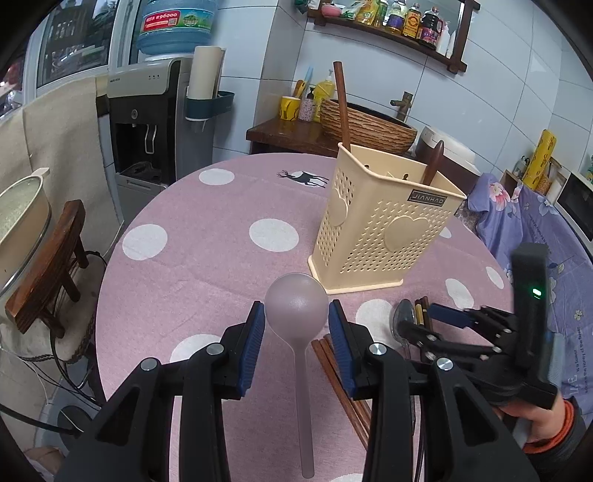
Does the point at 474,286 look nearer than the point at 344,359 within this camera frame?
No

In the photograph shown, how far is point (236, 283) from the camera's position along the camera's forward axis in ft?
0.81

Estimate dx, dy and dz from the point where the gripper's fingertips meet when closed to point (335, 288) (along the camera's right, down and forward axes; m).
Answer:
(0.045, 0.012, 0.130)

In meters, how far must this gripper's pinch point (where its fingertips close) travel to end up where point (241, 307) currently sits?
0.11

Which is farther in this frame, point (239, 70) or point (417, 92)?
point (417, 92)

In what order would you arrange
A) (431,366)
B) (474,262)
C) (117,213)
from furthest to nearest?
(117,213) → (474,262) → (431,366)

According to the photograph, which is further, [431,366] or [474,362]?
[474,362]

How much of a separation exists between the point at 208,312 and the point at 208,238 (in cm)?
11.1

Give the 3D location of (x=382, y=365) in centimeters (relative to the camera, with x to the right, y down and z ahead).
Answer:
(3.0, 4.1, 6.8)

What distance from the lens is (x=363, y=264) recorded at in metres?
0.24

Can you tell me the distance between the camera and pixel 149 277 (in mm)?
222

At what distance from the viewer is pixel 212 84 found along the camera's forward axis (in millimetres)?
475

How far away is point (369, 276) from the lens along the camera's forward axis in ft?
0.85

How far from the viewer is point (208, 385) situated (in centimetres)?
5.8

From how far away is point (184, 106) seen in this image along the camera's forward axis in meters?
0.51

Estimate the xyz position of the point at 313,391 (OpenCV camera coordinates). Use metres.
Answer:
(0.015, 0.129, 0.175)

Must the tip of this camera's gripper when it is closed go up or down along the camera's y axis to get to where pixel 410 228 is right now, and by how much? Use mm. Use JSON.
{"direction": "up", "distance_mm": 55}

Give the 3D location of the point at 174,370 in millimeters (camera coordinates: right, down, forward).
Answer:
(-47, 47, 69)

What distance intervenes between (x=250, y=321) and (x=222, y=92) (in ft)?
2.67

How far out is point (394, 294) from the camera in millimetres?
278

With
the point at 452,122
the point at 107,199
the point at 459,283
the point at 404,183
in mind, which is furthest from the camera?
the point at 452,122

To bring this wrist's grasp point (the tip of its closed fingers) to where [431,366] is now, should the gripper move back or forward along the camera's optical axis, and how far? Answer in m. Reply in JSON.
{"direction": "back", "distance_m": 0.065}

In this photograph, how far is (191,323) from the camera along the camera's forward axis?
0.20 meters

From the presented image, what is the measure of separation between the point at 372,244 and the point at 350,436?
0.609 feet

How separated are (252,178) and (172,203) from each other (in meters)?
0.17

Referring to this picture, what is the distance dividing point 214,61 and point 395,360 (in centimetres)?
69.6

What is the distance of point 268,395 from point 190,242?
0.681ft
